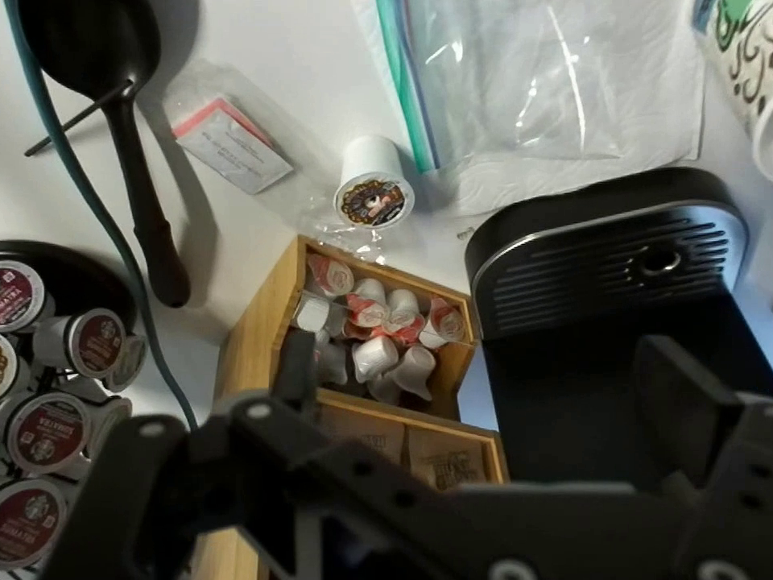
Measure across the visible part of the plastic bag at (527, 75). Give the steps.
Real size ~ 12.6 cm
Edges: (394, 86), (605, 70)
Size in the image = sqrt((605 - 394)**2 + (86 - 70)**2) = 212 px
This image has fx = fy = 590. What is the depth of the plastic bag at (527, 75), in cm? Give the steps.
Depth = focal length * real size / size in the image = 590 * 12.6 / 212 = 35.1 cm
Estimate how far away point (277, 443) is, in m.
0.104
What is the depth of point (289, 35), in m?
0.331
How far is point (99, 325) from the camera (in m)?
0.423
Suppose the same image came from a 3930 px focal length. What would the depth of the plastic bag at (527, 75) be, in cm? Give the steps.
Depth = focal length * real size / size in the image = 3930 * 12.6 / 212 = 233.6 cm
